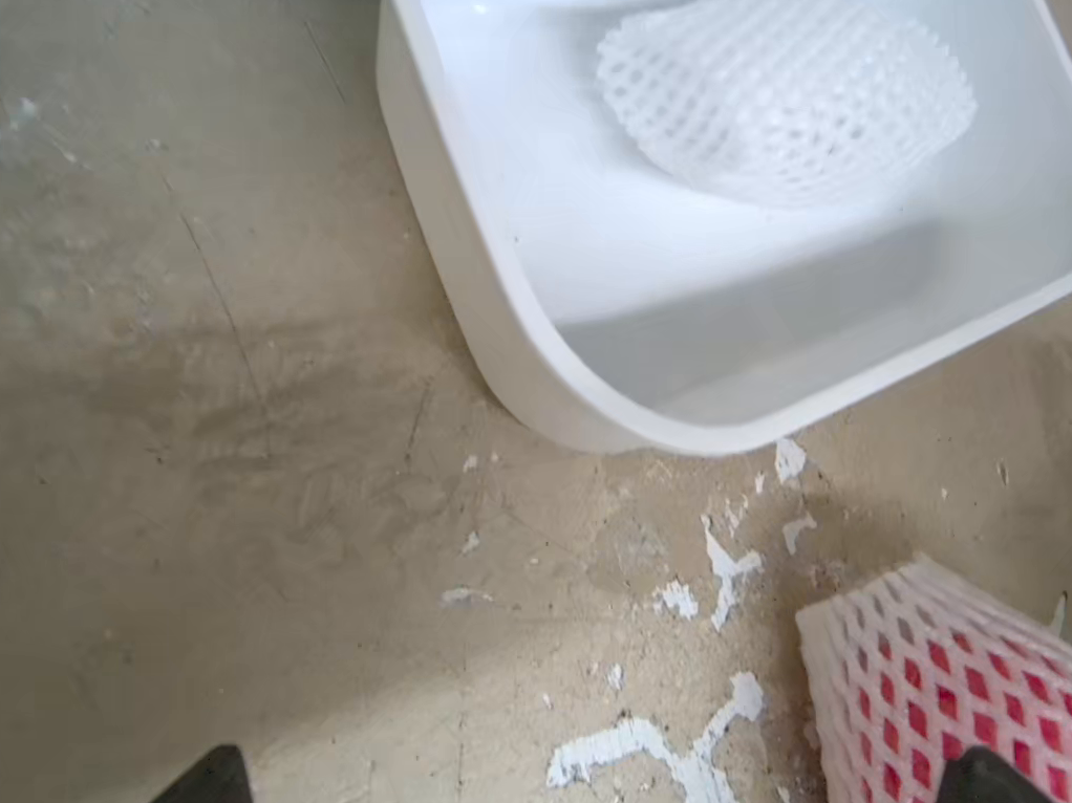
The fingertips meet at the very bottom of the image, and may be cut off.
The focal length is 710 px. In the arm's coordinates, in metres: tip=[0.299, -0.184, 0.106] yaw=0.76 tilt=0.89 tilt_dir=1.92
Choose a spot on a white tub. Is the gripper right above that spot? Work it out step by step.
White tub: pixel (679, 318)
Going straight down, the gripper lands at: (436, 726)
Gap right in the picture ~ 0.071 m
Gap up in the picture ~ 0.114 m
Picture right, in the arm's axes = (cos(yaw), sin(yaw)) = (cos(0.76), sin(0.76)) = (0.725, 0.689)
Picture up, in the arm's axes = (-sin(yaw), cos(yaw)) = (-0.689, 0.725)
Move = gap right * picture right + gap up * picture up = 0.071 * (0.725, 0.689) + 0.114 * (-0.689, 0.725) = (-0.027, 0.132) m
New position = tip + move = (0.299, -0.184) + (-0.027, 0.132) = (0.272, -0.052) m
Length of the move = sqrt((-0.027)**2 + 0.132**2) = 0.135 m
Lined up (within 0.02 m)? 0.135 >= 0.02, so no
